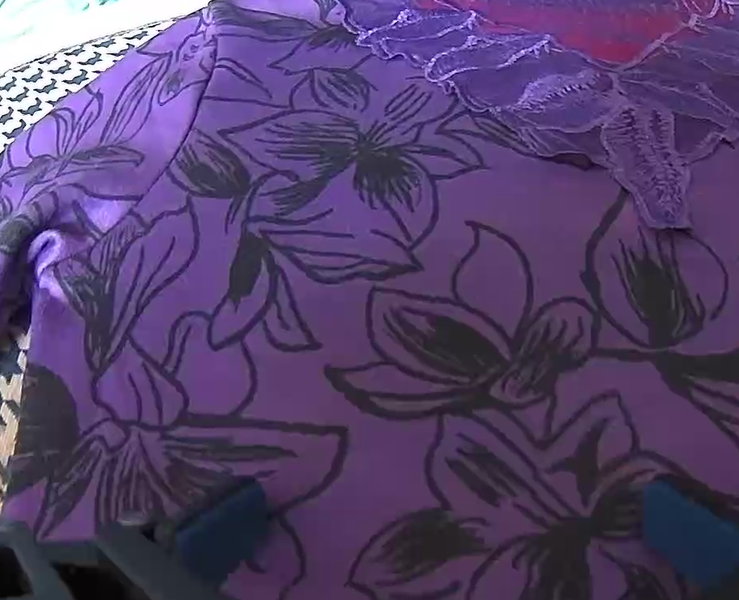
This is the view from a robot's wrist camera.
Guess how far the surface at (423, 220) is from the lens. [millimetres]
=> The surface at (423, 220) sits about 204 millimetres away.
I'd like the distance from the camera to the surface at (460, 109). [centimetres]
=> It's roughly 23.8 centimetres from the lens.
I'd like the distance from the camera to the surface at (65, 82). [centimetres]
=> The depth is 32.6 centimetres.
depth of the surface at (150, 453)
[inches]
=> Maybe 6.3 inches.
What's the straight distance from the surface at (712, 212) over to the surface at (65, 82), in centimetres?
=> Approximately 35.8 centimetres.
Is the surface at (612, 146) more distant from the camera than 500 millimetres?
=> No
